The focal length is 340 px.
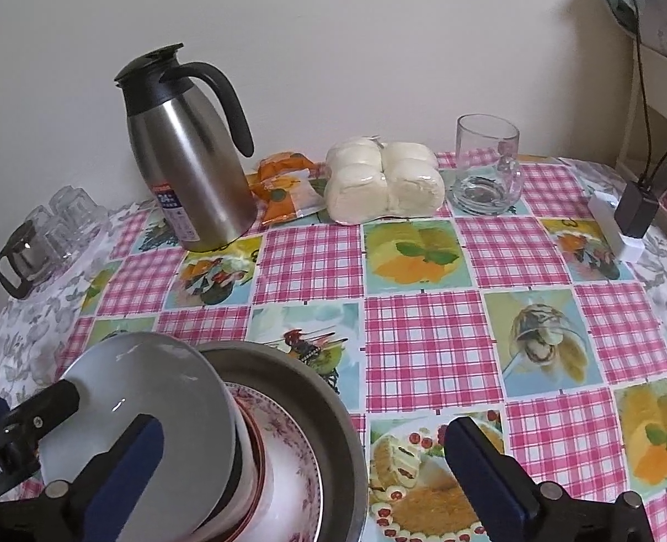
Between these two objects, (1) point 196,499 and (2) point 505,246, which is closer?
(1) point 196,499

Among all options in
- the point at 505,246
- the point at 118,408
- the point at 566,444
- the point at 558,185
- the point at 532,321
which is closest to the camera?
the point at 118,408

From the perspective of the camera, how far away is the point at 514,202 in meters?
0.403

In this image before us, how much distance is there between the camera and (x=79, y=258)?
483 millimetres

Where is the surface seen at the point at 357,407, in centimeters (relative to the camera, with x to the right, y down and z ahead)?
(2.2, 11.3, 26.9)

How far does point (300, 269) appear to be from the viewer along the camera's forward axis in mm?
385

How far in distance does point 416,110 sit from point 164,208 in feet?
1.354

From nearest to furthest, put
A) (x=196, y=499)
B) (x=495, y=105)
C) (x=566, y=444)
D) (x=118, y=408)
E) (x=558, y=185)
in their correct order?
(x=196, y=499) < (x=118, y=408) < (x=566, y=444) < (x=558, y=185) < (x=495, y=105)

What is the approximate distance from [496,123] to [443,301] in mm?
255

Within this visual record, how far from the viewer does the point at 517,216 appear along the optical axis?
1.340 feet

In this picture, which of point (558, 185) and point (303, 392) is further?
point (558, 185)

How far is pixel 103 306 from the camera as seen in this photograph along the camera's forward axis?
400 mm

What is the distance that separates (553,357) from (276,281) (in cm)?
30.6

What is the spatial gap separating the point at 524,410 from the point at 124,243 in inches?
24.08

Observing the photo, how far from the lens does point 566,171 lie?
1.494 feet

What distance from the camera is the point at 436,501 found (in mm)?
204

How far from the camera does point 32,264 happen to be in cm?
46.9

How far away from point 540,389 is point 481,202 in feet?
0.808

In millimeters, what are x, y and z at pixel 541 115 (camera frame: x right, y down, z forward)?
(377, -292, 482)

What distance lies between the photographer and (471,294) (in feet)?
1.080

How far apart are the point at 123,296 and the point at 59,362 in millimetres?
139

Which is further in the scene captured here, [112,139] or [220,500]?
[112,139]

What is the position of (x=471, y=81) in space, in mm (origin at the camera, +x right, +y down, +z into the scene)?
(229, -315, 461)
